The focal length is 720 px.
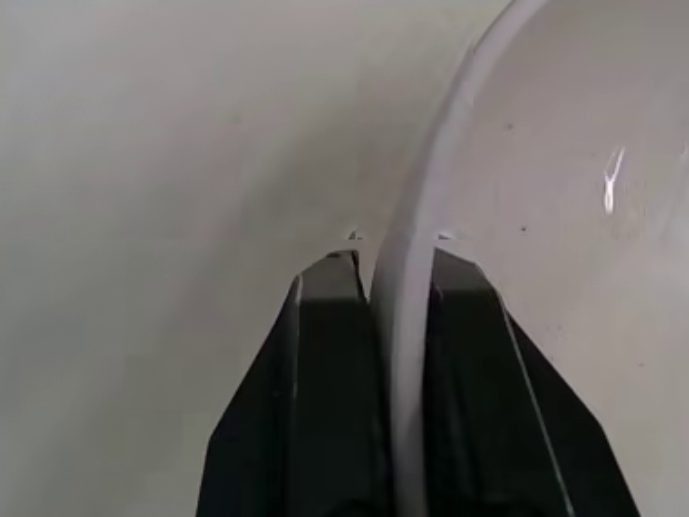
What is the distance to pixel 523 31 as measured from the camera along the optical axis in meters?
0.080

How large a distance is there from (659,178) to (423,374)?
89mm

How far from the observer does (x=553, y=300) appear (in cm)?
13.5

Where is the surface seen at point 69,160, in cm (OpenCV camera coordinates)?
(-6.5, -2.3, 16.9)

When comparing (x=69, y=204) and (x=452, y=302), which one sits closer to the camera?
(x=452, y=302)

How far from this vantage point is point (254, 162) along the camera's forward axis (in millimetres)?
178

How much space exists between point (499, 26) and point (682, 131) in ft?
0.234

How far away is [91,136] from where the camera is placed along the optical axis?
0.561ft

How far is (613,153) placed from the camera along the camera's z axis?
5.17 inches

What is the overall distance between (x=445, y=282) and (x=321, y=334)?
15 mm

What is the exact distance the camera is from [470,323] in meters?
0.070

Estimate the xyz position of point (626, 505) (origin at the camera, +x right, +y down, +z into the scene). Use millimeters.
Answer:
(24, 21, 61)

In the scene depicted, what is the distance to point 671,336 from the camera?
0.144 metres

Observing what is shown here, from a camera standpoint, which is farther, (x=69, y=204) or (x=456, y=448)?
(x=69, y=204)

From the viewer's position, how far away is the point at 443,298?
0.236 ft

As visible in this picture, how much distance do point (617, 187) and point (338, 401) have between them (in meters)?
0.093

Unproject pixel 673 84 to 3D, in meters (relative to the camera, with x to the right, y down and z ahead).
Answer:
(0.059, -0.031, 0.125)

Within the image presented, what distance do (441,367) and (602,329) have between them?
8.4 centimetres

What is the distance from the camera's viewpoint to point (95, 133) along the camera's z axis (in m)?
0.172

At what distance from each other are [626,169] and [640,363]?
0.127 feet
